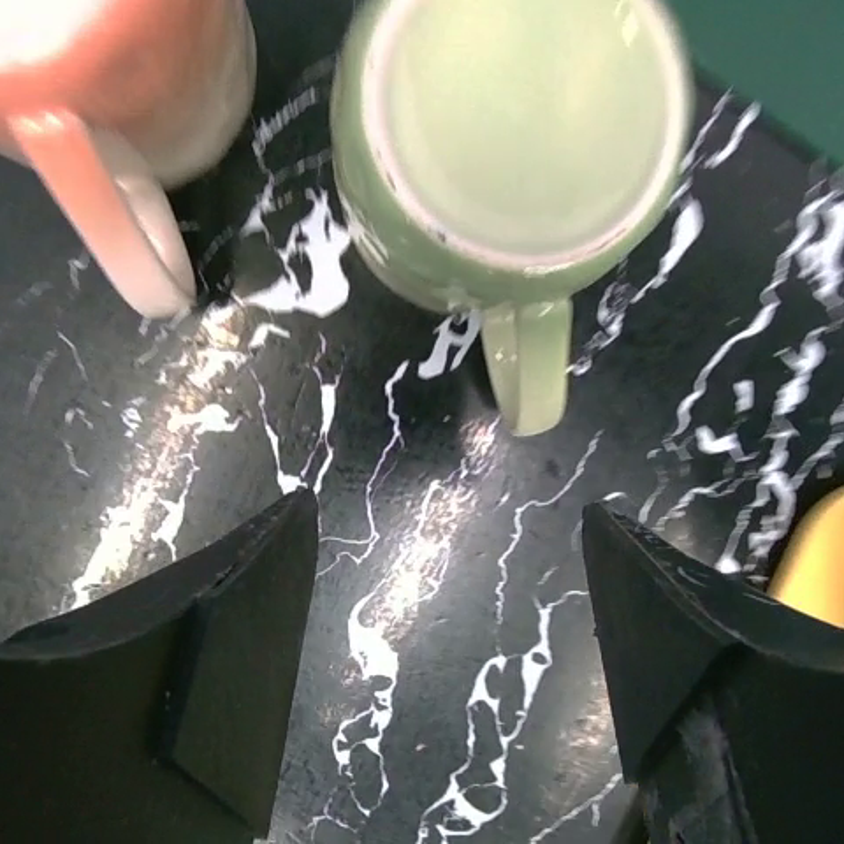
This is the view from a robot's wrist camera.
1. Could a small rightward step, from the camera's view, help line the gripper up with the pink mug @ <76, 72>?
No
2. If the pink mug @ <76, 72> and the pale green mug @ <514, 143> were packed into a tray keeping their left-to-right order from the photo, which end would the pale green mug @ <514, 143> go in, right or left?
Right
